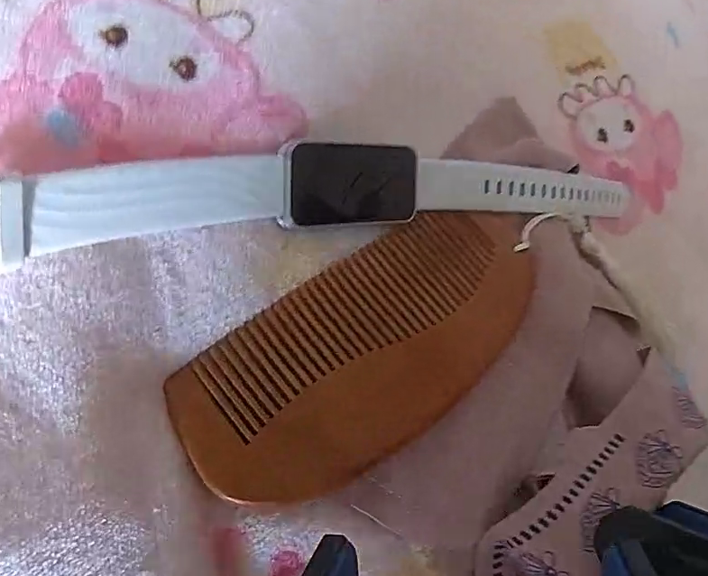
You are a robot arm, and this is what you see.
**Am I right that pixel (413, 200) is closer to the camera than pixel (161, 217), or not? Write 1 for yes and 0 for no.**
0

**Straight-line distance, pixel (397, 21) to pixel (308, 154)? Tell me briefly.**
roughly 6.8cm

**In this picture, how far from the camera is pixel (520, 216)? Tell me briefly.**
Its depth is about 17.7cm.

**From the camera's point of view, is pixel (16, 225) or pixel (308, 154) farther away? Tell me briefly.**
Pixel (308, 154), I'd say.

**Give me the depth of pixel (397, 21). Tell me briefly.**
Around 17.2cm.

**What's the distance to pixel (393, 316) from the camera position? Tell me briefly.**
About 14.3cm.

**Tell me the distance between pixel (16, 225) and pixel (393, 316). Tell me briefly.**
I get 9.5cm.

**what is distance between pixel (161, 217) and pixel (413, 200)
Tell me briefly.**
It's about 7.0cm.

